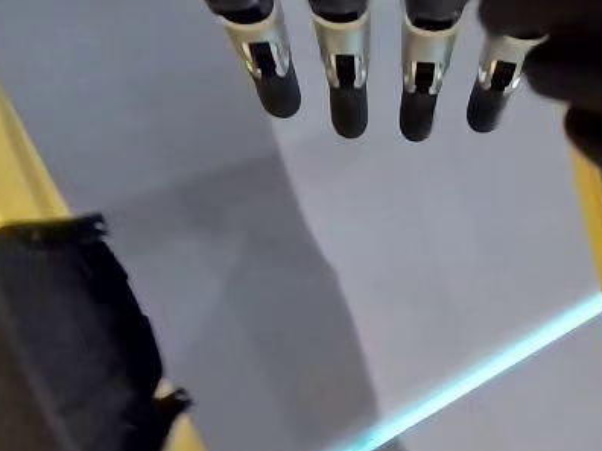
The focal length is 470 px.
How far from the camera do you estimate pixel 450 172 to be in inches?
33.68

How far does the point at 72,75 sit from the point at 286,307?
1.438 ft

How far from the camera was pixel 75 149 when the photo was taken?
71.3 centimetres

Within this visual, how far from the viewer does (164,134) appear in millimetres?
739

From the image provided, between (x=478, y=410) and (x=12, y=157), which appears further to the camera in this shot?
(x=478, y=410)

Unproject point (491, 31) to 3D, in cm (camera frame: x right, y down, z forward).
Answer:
(2.9, -3.0, 7.2)

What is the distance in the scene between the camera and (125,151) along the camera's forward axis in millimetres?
728

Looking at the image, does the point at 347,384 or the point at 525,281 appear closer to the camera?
the point at 347,384

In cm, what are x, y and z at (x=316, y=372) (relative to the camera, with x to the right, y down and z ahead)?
(2.8, 25.3, 80.9)

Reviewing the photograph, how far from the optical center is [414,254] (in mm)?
845

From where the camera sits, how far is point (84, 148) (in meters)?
0.716

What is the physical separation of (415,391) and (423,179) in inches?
15.59

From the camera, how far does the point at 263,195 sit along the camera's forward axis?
776 mm

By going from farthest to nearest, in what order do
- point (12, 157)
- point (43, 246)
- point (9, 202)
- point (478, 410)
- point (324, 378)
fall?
point (478, 410), point (324, 378), point (12, 157), point (9, 202), point (43, 246)

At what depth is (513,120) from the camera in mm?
883

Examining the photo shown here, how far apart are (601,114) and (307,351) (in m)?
0.774

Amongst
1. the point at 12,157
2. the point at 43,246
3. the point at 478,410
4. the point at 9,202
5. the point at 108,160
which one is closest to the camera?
the point at 43,246

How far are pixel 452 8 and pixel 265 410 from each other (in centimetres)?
77.5

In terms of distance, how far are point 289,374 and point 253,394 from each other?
0.213 feet

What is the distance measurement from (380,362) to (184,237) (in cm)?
39.6

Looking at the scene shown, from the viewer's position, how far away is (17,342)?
7.06 inches

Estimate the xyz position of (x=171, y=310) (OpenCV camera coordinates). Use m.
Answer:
(-0.190, 0.129, 0.751)

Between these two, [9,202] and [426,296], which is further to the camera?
[426,296]
